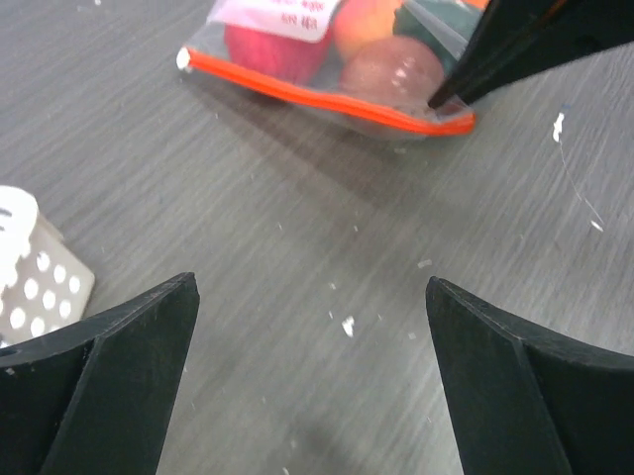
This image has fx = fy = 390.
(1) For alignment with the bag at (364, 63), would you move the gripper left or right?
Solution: right
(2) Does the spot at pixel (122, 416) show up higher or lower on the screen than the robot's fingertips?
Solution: Lower.
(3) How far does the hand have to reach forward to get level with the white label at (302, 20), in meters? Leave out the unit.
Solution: 0.177
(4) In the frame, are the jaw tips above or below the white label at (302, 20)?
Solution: Below.
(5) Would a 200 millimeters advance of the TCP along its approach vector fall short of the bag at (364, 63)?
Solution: No.
